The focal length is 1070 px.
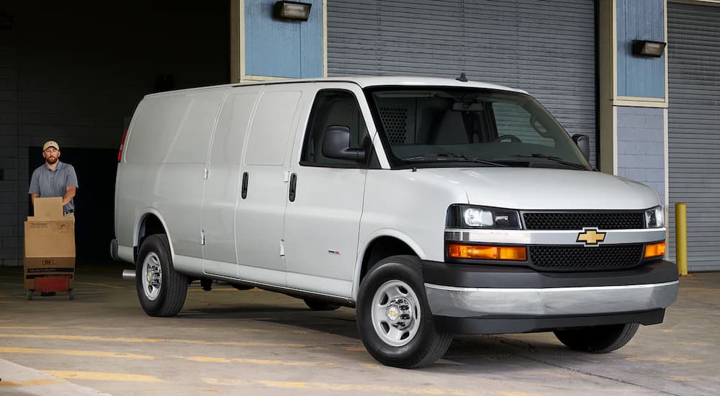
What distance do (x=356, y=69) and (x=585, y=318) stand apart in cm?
837

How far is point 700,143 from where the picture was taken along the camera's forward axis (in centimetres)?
1828

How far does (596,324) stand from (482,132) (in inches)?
70.3

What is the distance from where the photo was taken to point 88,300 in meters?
12.3

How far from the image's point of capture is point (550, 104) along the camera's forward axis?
16.7 metres

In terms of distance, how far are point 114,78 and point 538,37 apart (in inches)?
360

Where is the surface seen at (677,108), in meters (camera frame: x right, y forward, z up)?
(5.38, 18.11, 1.52)

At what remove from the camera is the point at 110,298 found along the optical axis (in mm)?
12648

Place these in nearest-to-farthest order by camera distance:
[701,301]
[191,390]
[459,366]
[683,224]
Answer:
[191,390]
[459,366]
[701,301]
[683,224]

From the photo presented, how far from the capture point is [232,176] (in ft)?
30.0

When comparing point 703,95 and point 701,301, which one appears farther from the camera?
point 703,95

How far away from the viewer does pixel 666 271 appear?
7.50 meters

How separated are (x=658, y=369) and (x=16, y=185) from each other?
15622mm

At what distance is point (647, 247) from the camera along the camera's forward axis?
750cm

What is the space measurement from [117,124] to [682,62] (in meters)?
10.9

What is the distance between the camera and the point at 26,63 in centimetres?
2053

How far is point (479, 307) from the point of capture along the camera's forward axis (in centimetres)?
677

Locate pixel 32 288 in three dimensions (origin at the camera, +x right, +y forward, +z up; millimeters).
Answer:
(-3702, 12086, -1020)

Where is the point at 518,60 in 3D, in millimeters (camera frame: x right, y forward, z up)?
(2412, 16344, 2105)

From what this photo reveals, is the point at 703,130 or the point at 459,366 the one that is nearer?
the point at 459,366

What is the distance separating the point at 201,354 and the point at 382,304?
144 centimetres

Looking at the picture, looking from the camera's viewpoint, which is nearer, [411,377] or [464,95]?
[411,377]

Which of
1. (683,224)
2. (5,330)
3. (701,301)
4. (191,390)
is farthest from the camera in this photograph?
(683,224)
